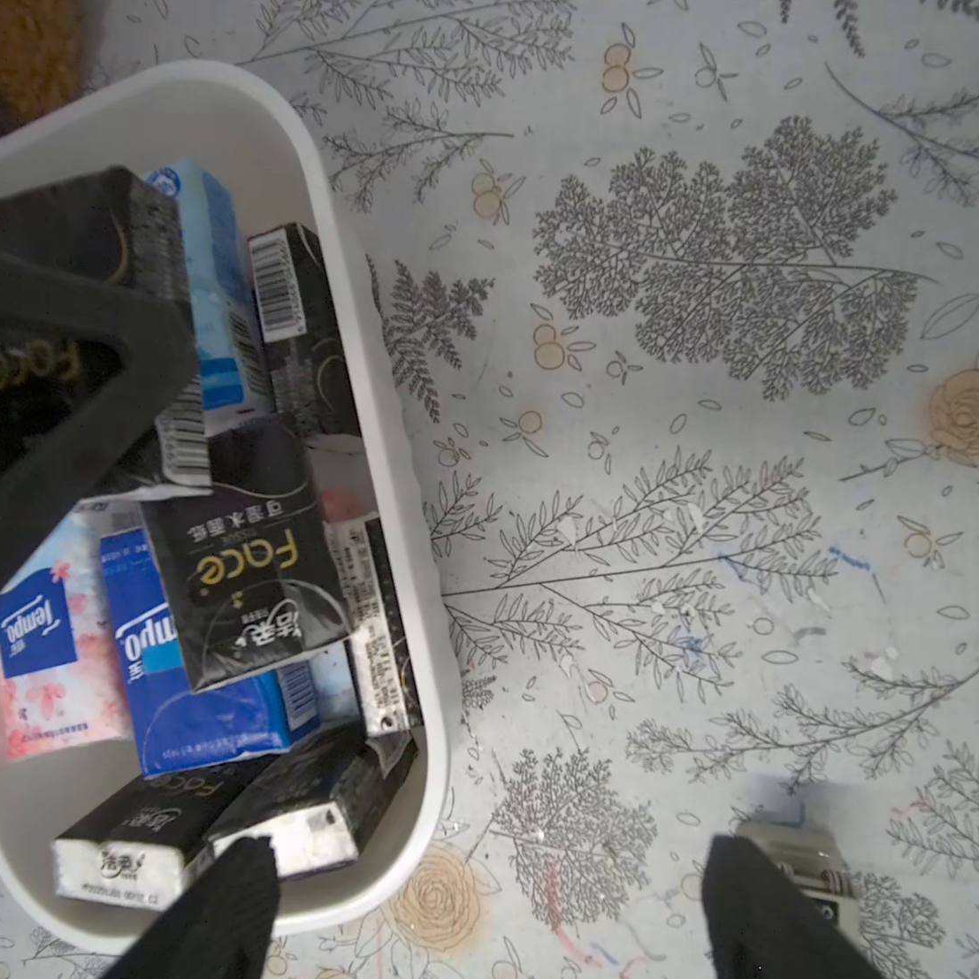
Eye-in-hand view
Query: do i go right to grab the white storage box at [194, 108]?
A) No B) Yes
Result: A
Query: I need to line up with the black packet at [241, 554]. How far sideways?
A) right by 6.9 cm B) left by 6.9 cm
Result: B
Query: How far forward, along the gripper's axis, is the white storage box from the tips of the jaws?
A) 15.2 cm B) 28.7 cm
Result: A
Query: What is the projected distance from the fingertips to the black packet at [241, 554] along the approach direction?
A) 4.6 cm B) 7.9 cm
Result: B
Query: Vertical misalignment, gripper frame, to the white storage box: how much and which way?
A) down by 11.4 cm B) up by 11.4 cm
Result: B
